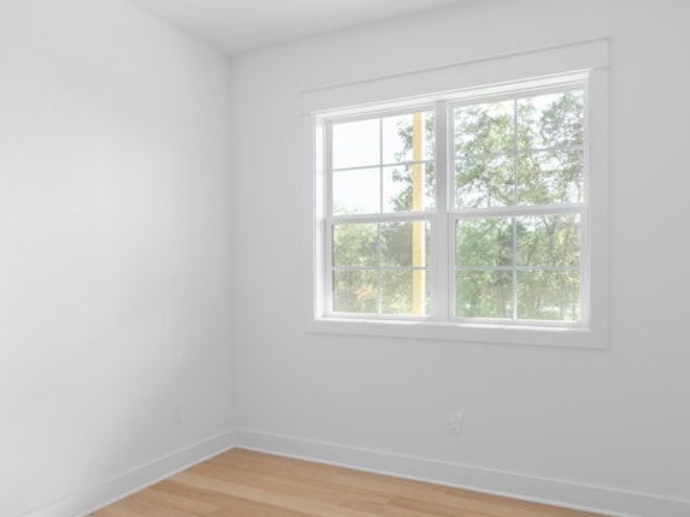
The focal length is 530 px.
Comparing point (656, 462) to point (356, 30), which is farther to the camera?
point (356, 30)

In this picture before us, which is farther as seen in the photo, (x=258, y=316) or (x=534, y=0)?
(x=258, y=316)

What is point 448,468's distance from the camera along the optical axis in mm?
3207

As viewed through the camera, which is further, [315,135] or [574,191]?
[315,135]

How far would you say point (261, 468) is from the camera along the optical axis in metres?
3.50

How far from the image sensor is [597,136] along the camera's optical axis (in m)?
2.87

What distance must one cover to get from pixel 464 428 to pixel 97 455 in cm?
211

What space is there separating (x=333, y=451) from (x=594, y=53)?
2861 millimetres

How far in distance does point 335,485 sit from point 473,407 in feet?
3.17

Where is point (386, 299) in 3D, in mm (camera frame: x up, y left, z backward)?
(-276, -275, -3566)

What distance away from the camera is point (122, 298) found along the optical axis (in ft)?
10.2

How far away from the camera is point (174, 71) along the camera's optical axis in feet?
11.5

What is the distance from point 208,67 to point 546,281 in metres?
2.69

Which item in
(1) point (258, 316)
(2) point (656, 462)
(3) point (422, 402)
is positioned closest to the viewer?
(2) point (656, 462)

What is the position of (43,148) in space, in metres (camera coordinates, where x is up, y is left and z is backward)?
(0.55, 1.52, -2.68)

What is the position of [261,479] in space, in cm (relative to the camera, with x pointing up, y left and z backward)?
(-138, 52, -330)

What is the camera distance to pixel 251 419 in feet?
12.8

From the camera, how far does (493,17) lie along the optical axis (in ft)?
10.2

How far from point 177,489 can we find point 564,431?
2.27 meters

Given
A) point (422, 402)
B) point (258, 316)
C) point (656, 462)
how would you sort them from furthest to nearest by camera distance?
point (258, 316) > point (422, 402) > point (656, 462)

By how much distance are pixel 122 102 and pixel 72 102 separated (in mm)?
339

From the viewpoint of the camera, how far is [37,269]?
264 cm

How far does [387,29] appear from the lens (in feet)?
11.2
